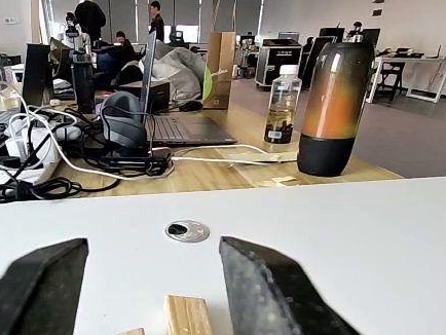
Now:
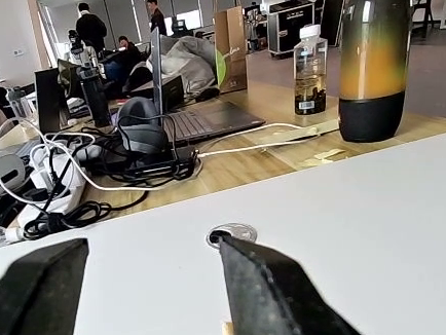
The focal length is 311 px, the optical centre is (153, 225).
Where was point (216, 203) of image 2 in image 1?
[179, 202]
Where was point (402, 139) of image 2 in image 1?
[346, 178]
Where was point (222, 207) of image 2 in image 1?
[184, 205]
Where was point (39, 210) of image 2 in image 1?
[9, 176]
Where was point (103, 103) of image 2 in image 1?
[90, 90]
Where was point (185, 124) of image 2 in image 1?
[165, 128]
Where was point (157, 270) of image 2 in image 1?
[116, 248]
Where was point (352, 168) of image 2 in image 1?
[300, 194]
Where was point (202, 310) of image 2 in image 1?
[150, 286]
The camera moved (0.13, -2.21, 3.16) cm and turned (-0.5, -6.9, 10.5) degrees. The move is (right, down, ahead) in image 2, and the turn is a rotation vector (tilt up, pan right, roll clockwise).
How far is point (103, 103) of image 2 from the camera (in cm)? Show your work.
In image 1: (90, 90)
Lens distortion: small
Corrected for the turn = (90, 90) rotated by (0.5, 6.9, -10.5) degrees = (105, 100)
Parallax in y = 100 - 103 = -3 px, too small to triangulate
Depth ≈ 118.3 cm
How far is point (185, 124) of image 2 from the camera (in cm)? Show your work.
In image 1: (165, 128)
Lens distortion: small
Corrected for the turn = (165, 128) rotated by (0.5, 6.9, -10.5) degrees = (184, 120)
Parallax in y = 120 - 124 = -4 px, too small to triangulate
Depth ≈ 84.5 cm
